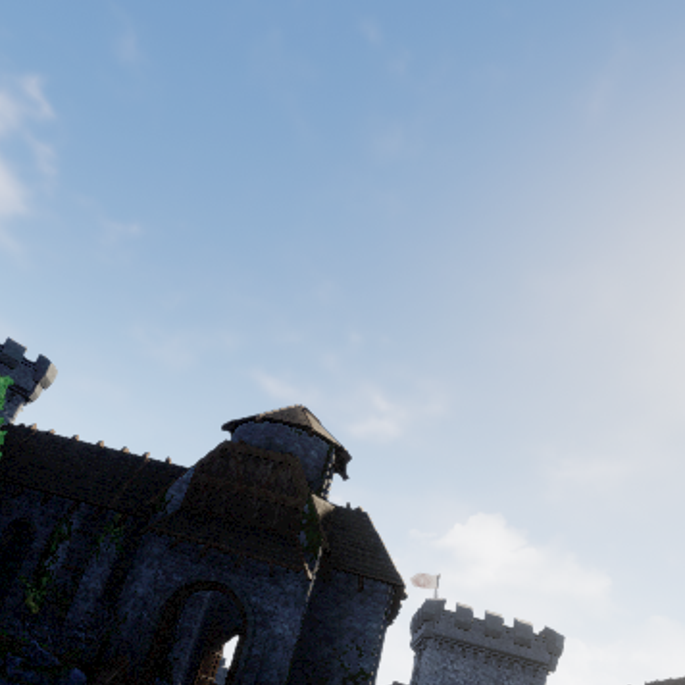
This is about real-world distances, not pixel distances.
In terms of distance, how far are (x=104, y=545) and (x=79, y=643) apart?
3.88 m

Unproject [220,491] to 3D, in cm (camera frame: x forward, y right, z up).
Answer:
(2239, -468, -580)

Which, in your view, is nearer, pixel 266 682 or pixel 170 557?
pixel 266 682

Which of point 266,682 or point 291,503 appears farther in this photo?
point 291,503

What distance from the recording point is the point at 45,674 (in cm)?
1495

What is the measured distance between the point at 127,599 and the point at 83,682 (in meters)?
4.38

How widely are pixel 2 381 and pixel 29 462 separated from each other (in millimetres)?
3833

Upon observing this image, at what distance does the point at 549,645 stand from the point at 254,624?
40.8m

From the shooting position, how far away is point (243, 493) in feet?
73.1

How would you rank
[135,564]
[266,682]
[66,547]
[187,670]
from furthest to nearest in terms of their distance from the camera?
1. [187,670]
2. [66,547]
3. [135,564]
4. [266,682]

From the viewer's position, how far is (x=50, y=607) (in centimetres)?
2249

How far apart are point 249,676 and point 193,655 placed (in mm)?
11862

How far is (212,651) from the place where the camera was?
28.6m

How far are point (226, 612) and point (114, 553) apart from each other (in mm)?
9383

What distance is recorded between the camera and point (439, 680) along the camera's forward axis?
49.6 m

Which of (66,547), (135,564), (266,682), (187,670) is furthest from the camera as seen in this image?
(187,670)

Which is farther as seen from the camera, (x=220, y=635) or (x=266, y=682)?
(x=220, y=635)

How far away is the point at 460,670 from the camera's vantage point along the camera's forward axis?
164 feet

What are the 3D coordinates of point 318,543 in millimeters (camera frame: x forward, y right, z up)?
(21290, -918, -7364)

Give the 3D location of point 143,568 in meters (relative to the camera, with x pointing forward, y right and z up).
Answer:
(20.59, -7.16, -8.20)

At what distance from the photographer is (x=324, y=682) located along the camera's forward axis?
21.4 metres

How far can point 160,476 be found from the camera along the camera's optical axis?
2674 centimetres

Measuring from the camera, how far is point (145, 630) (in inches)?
766
